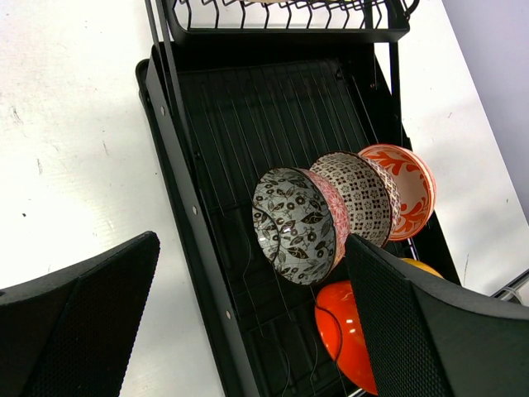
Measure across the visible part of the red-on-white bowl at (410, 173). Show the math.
Physical span ≈ 10.1 cm
Edges: (389, 145), (419, 231)
Span in the image = √((419 - 389)² + (231 - 145)²) = 91 px
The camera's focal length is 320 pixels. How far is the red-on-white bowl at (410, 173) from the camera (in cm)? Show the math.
Distance from the camera = focal length · physical span / span in the image = 320 · 10.1 / 91 = 35.5 cm
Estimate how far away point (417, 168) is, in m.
0.369
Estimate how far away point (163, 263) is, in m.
0.352
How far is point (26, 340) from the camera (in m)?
0.068
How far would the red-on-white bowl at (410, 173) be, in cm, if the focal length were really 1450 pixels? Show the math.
Distance from the camera = focal length · physical span / span in the image = 1450 · 10.1 / 91 = 160.9 cm
